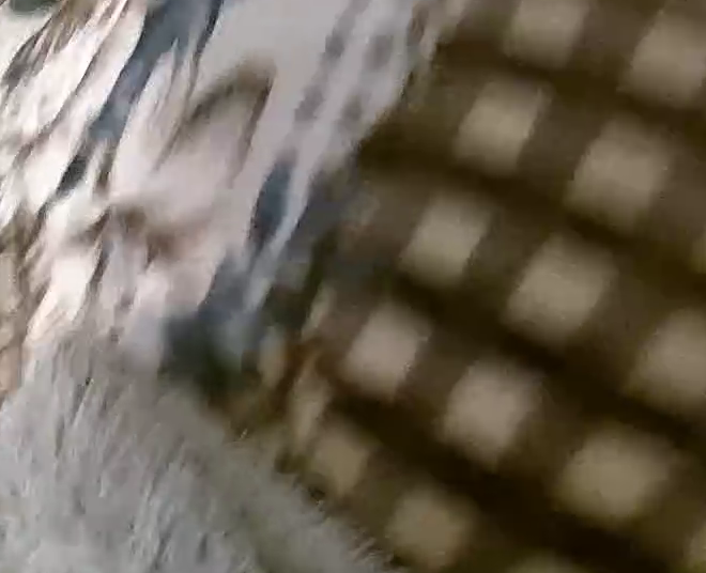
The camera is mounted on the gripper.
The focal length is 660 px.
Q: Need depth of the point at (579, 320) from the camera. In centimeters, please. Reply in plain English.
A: It's about 14.3 cm away.
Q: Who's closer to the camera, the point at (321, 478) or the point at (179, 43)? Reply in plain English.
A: the point at (321, 478)
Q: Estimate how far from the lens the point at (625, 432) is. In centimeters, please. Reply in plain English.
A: The point at (625, 432) sits about 13.2 cm away.
